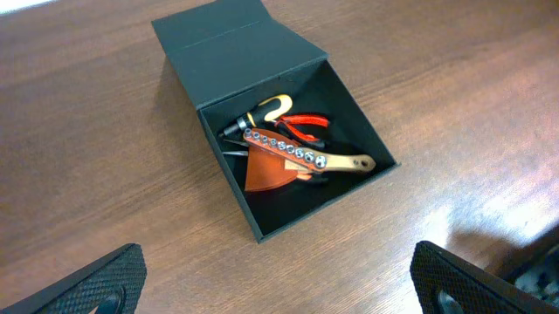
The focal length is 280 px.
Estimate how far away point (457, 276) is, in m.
0.072
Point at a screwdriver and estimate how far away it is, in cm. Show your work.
Pixel: (276, 105)
Opposite edges: (219, 134), (291, 99)
Span in pixels = √((291 − 219)² + (134 − 99)²) = 80 px
Actual span ≈ 11.9 cm
Distance = focal length × actual span / span in pixels = 280 × 11.9 / 80 = 41.6 cm
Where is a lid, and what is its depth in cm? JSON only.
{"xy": [230, 48], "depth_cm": 45.6}
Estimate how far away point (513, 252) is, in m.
0.418
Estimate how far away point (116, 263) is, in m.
0.079
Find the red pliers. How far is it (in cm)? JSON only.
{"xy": [306, 119], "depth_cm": 43.9}
